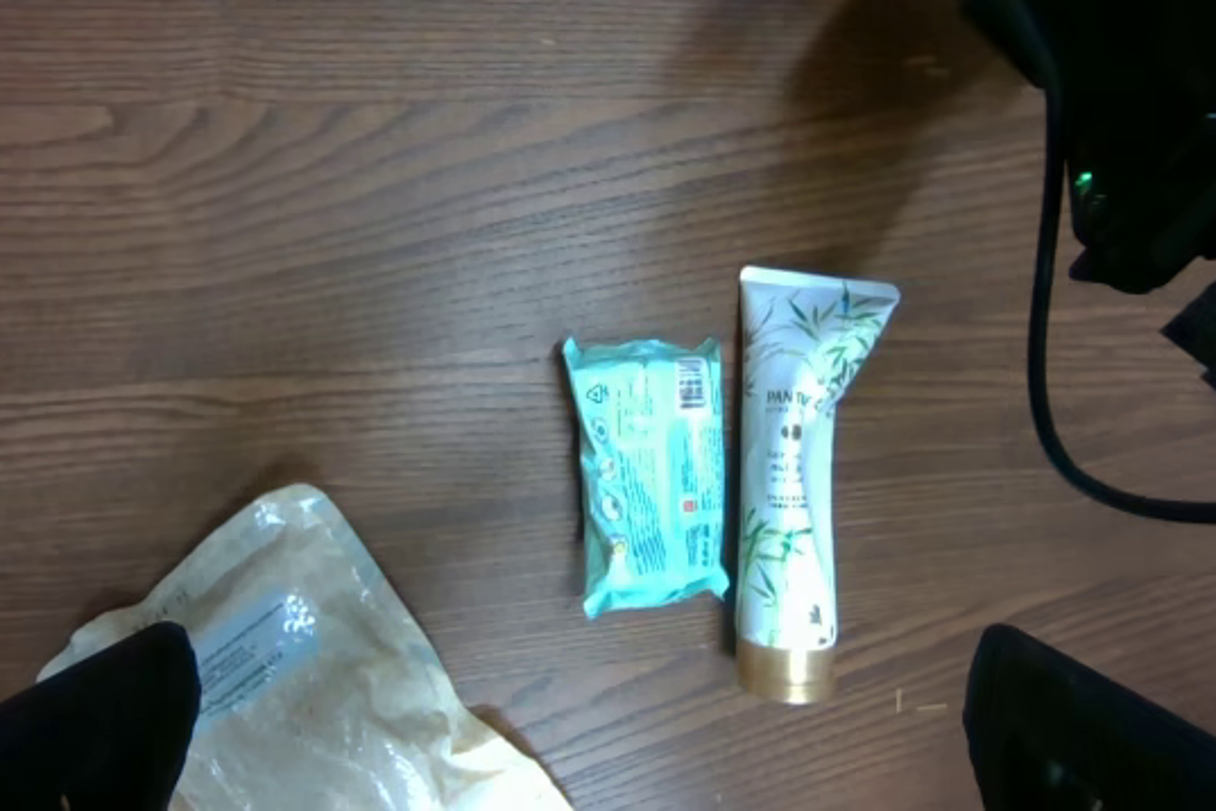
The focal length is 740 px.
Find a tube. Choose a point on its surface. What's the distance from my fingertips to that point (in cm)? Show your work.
Where the fingertips would meet: pixel (563, 665), depth ≈ 9.5 cm
Tube: pixel (816, 316), depth ≈ 35.9 cm
Forward = object depth - fingertip depth = 35.9 - 9.5 = 26.4 cm
Right of the fingertips ≈ 12.1 cm
Down from the fingertips ≈ -7.7 cm
Total distance = sqrt(forward^2 + right^2 + down^2) = sqrt(26.4^2 + 12.1^2 + (-7.7)^2) = 30.0 cm
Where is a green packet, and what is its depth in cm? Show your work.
Location: (644, 381)
Edge pixels: (640, 343), (663, 603)
Apparent size = sqrt((663 - 640)^2 + (603 - 343)^2) = 261 px
Actual size ≈ 12.4 cm
Distance = focal length * actual size / apparent size = 740 * 12.4 / 261 = 35.2 cm
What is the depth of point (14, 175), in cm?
31.2
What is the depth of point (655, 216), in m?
0.372
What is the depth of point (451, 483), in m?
0.355
